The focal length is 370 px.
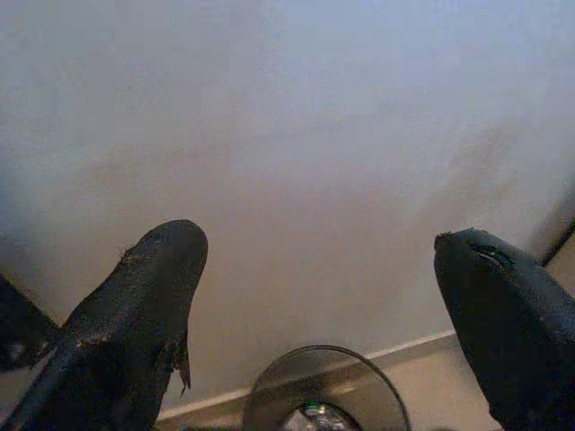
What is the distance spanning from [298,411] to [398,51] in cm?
73.6

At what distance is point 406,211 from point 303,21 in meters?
0.284

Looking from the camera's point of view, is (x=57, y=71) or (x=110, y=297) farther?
(x=57, y=71)

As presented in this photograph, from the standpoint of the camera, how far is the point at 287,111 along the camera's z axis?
0.327m

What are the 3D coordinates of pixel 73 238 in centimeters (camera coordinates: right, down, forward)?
(-21.7, 2.3, 36.4)

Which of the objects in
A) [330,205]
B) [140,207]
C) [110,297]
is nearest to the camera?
[110,297]

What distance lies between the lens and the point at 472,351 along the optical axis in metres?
0.082

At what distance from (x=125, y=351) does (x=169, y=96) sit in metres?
0.266

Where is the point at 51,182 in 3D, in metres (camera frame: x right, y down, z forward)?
(-0.208, -0.029, 0.317)

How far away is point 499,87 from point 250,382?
25.97 inches

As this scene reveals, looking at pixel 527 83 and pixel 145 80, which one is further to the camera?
pixel 527 83

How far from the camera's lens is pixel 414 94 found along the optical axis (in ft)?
1.148

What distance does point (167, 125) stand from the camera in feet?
1.005

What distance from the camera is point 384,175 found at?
42.0 cm

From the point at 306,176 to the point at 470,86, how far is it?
0.185 m

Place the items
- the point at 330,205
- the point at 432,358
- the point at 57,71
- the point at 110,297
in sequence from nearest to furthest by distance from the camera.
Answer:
the point at 110,297
the point at 57,71
the point at 330,205
the point at 432,358

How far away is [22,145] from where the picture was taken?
0.288 meters

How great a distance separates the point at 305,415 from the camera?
77.8cm

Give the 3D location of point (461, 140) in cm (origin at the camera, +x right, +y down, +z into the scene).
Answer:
(19.3, -8.5, 41.2)

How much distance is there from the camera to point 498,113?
0.396 metres

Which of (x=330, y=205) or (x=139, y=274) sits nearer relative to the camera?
(x=139, y=274)

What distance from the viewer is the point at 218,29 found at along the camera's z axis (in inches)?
10.42

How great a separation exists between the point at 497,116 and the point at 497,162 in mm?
78
